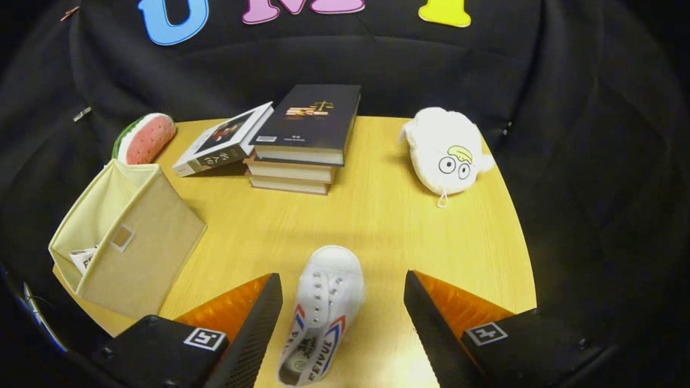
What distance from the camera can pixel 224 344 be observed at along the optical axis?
0.217ft

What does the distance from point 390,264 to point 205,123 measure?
77.3 centimetres

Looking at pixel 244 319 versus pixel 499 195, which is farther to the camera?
pixel 499 195

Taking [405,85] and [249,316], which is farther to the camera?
[405,85]

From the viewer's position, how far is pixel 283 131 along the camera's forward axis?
422 mm

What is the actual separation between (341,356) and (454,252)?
0.824 feet

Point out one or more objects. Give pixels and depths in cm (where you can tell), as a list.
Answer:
- watermelon plush [147,138]: 53.6 cm
- beige fabric storage box [132,250]
- wooden table [384,225]: 41.3 cm
- white plush [447,149]: 40.7 cm
- white canvas sneaker [320,313]: 27.0 cm

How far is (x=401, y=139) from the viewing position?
594mm

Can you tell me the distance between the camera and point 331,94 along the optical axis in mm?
534

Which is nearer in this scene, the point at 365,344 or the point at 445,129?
the point at 365,344

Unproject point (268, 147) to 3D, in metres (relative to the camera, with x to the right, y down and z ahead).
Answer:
(-0.132, -0.092, 0.404)

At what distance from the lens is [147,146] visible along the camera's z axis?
0.542 m

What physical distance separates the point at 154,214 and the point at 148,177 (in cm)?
7.3

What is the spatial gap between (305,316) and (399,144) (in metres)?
0.466

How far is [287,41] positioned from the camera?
0.585 m

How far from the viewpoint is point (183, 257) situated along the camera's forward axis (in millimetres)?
364

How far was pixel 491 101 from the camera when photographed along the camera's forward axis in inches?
28.91

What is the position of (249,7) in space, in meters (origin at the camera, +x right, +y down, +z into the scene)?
(-0.282, -0.618, 0.473)
